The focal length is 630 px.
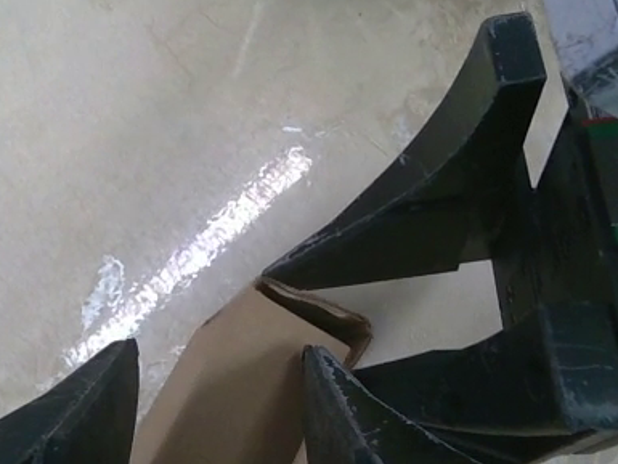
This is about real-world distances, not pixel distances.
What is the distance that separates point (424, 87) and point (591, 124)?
0.207 m

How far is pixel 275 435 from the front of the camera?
0.482 feet

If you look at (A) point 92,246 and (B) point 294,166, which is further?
(B) point 294,166

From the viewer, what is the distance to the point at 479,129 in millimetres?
147

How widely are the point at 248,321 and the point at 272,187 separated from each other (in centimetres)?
15.0

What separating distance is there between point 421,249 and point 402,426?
112mm

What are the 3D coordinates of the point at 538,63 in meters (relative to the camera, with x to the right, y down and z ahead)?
(0.048, -0.036, 0.138)

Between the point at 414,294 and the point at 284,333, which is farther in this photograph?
the point at 414,294

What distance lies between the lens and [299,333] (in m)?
0.154

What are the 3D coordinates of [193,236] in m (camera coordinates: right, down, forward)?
(-0.053, 0.002, 0.282)

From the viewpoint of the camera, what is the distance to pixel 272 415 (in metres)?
0.149

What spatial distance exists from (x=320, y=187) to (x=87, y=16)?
137 millimetres

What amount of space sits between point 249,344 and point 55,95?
0.610ft

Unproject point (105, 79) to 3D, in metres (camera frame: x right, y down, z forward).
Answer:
(-0.096, -0.071, 0.287)

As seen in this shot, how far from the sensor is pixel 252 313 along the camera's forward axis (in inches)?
6.09

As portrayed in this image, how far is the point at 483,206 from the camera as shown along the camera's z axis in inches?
7.13

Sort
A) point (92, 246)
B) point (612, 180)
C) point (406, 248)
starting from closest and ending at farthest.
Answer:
point (612, 180) → point (406, 248) → point (92, 246)

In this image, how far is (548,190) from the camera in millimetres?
152

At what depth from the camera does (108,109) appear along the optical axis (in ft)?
0.933

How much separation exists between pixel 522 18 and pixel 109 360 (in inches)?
4.52

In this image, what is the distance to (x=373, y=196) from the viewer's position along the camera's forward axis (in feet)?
0.610

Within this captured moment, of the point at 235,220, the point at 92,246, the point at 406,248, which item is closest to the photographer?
the point at 406,248

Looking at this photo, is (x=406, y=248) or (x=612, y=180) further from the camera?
(x=406, y=248)
